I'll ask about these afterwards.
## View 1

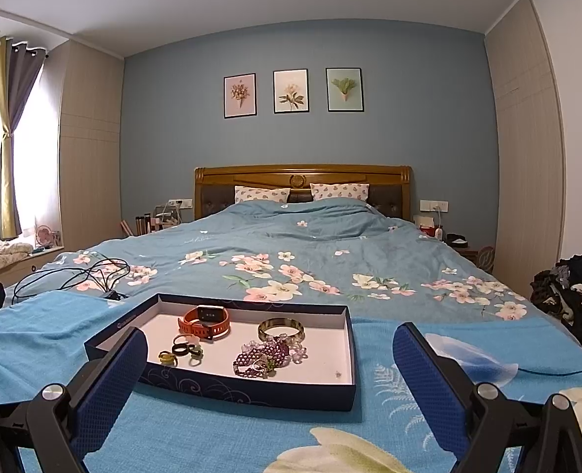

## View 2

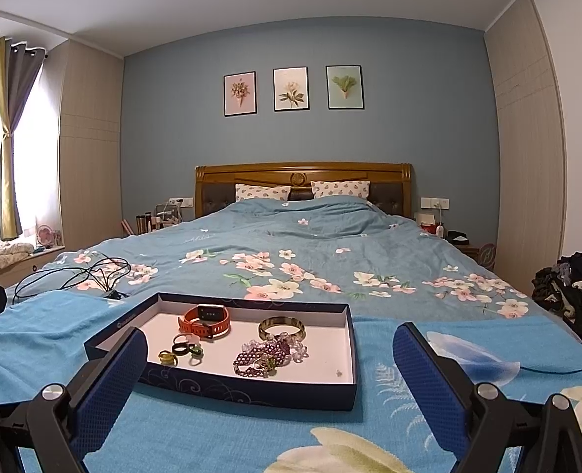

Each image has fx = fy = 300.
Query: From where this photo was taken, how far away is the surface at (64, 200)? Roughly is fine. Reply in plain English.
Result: The surface at (64, 200) sits about 7 feet away.
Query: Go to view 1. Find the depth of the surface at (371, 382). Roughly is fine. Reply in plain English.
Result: 1 foot, roughly.
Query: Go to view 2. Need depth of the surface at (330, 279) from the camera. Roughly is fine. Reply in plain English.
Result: Maybe 3 feet.
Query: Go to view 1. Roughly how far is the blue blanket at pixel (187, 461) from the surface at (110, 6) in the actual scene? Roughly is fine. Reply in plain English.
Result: Straight line: 9 feet.
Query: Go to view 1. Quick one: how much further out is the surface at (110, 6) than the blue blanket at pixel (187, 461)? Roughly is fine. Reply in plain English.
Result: Roughly 4 feet farther from the camera.
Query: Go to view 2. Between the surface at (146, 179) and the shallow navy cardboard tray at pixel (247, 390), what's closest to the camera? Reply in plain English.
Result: The shallow navy cardboard tray at pixel (247, 390), by the look of it.
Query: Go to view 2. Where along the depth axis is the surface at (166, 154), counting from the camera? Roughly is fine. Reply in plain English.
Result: Somewhere near 9 feet.
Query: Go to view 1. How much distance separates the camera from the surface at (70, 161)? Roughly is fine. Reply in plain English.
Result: Roughly 7 feet.
